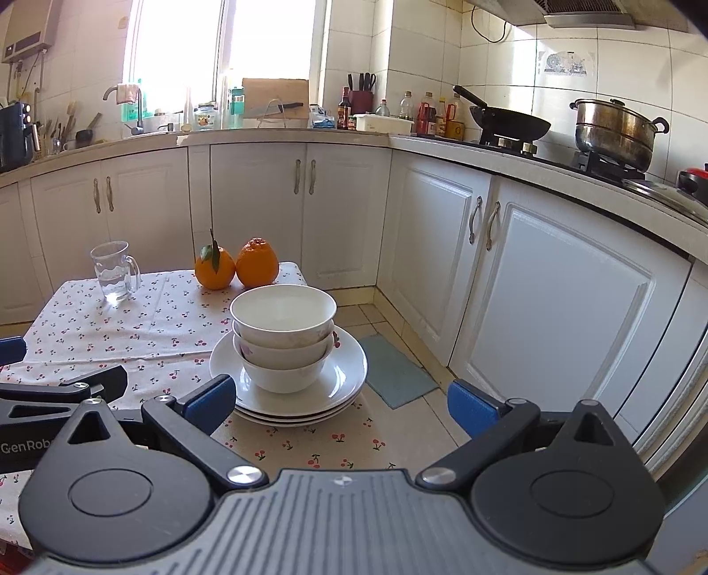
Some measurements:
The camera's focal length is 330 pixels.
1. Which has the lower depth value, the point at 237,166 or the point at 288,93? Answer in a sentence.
Out of the point at 237,166 and the point at 288,93, closest to the camera is the point at 237,166.
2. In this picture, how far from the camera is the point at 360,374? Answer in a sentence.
The point at 360,374 sits 36.3 cm from the camera.
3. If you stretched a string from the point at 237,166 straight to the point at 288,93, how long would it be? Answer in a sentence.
The estimated distance from the point at 288,93 to the point at 237,166 is 62.2 cm.
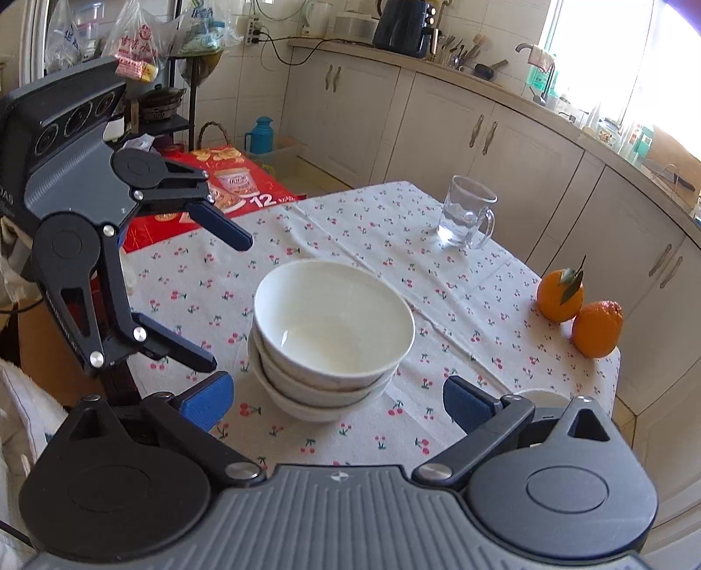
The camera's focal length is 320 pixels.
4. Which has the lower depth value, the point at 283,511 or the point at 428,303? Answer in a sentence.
Out of the point at 283,511 and the point at 428,303, closest to the camera is the point at 283,511.
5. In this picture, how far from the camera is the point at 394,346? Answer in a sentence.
The point at 394,346 sits 22.1 cm from the camera.
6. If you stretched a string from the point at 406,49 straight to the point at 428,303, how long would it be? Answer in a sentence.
The estimated distance from the point at 428,303 to the point at 406,49 is 132.5 cm.
